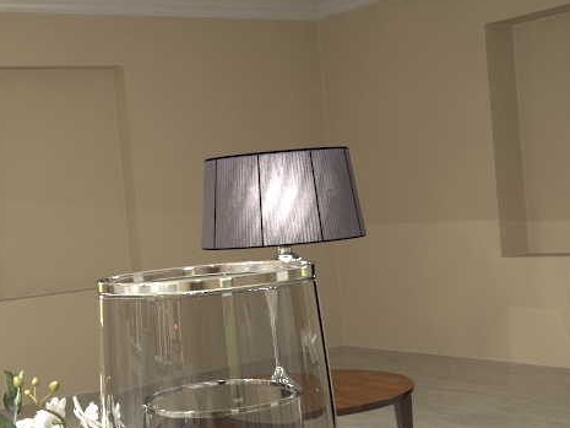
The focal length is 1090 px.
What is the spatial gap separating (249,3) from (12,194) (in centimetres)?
204

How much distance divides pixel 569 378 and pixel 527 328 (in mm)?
567

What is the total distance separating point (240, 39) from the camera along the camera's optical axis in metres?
7.13

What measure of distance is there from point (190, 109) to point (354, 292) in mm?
1694

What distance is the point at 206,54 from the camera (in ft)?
22.9

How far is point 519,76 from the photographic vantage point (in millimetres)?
6448

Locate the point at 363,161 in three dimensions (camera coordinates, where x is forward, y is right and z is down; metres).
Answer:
(7.25, 0.52, -0.35)

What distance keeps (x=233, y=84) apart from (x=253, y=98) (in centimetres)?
17

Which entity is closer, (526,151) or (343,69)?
(526,151)

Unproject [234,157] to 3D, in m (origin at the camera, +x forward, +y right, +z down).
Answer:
(2.95, -0.14, -0.15)

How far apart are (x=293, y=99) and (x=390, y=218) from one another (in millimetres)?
1055

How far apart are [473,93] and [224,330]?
5.56 m

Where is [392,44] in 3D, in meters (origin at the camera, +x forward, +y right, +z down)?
(6.94, 0.67, -1.06)

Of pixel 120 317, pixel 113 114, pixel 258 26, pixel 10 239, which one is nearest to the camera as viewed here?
pixel 120 317

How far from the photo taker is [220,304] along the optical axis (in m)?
1.05

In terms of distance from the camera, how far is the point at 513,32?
6463mm

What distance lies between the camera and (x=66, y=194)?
6.50 m

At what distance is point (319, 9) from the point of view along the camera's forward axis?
7450 millimetres

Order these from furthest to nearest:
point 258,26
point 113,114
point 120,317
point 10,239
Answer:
point 258,26
point 113,114
point 10,239
point 120,317

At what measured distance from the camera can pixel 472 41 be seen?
640cm

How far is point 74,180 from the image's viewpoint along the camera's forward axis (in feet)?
21.4

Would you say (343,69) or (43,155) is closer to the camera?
(43,155)
